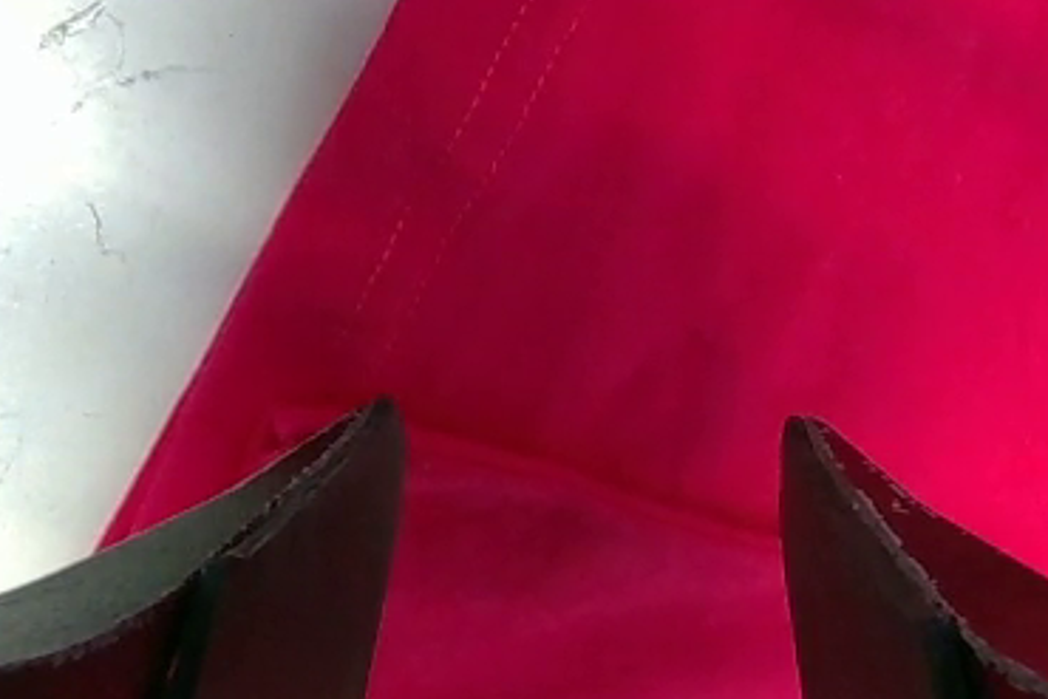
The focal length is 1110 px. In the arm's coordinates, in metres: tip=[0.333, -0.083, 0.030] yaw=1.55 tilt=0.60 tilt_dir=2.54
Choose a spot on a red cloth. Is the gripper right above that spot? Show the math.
Red cloth: pixel (961, 41)
Where the gripper would land: (545, 370)
Offset right in the picture ≈ 0.064 m
Offset up in the picture ≈ 0.046 m
Picture right, in the arm's axes = (cos(yaw), sin(yaw)) = (cos(1.55), sin(1.55)) = (0.021, 1.000)
Picture up, in the arm's axes = (-sin(yaw), cos(yaw)) = (-1.000, 0.021)
Move = offset right * picture right + offset up * picture up = 0.064 * (0.021, 1.000) + 0.046 * (-1.000, 0.021) = (-0.045, 0.065) m
Goal = tip + move = (0.333, -0.083) + (-0.045, 0.065) = (0.288, -0.018) m
Distance to move = sqrt((-0.045)^2 + 0.065^2) = 0.079 m
Lined up (within 0.02 m)? 0.079 >= 0.02, so no
